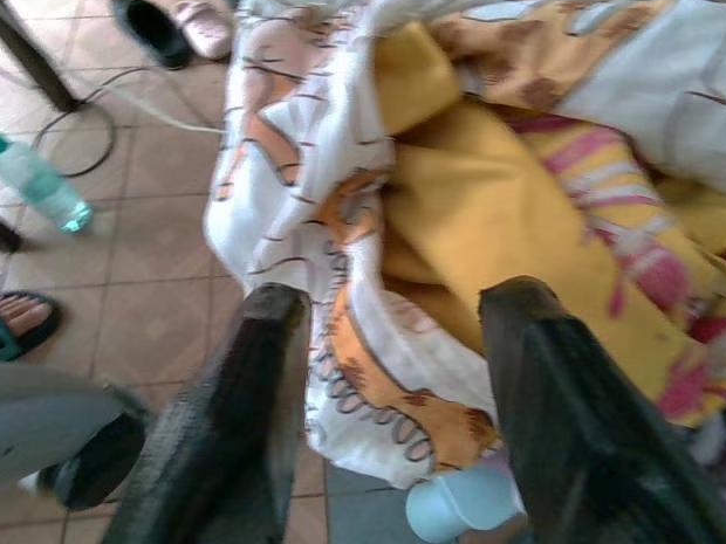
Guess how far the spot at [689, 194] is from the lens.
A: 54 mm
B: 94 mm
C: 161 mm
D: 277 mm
C: 161 mm
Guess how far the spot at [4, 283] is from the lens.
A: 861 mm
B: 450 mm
A: 861 mm
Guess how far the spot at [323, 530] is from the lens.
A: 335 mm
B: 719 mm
B: 719 mm
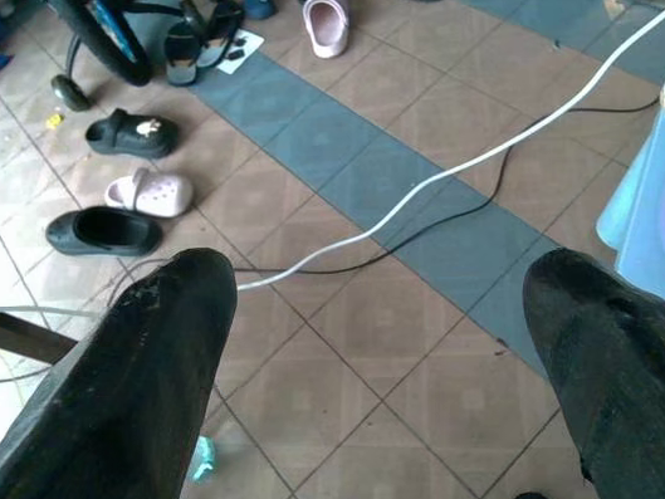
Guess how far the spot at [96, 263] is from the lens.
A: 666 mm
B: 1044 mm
B: 1044 mm
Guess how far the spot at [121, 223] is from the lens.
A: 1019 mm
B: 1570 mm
A: 1019 mm
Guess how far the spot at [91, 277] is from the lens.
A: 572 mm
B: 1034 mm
B: 1034 mm
